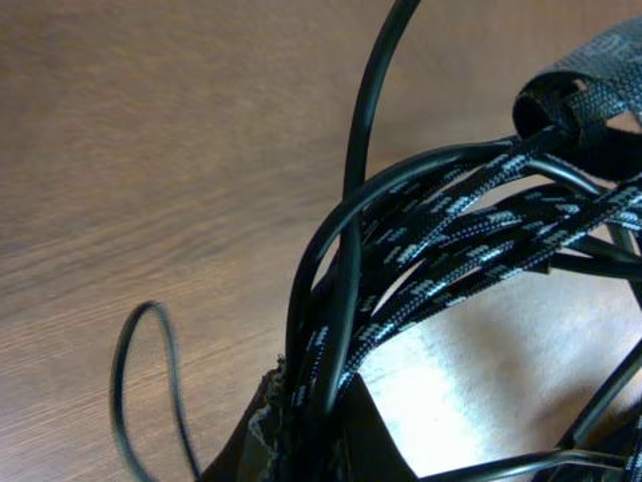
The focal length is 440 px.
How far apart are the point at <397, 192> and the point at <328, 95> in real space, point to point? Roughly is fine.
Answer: 22 cm
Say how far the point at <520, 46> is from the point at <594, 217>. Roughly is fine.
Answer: 33 cm
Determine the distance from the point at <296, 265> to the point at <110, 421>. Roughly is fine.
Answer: 15 cm
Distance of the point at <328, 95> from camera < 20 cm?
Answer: Nope
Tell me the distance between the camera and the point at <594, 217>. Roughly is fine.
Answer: 9 cm
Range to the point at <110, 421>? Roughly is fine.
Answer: 26 cm
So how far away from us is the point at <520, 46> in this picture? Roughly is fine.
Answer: 36 cm
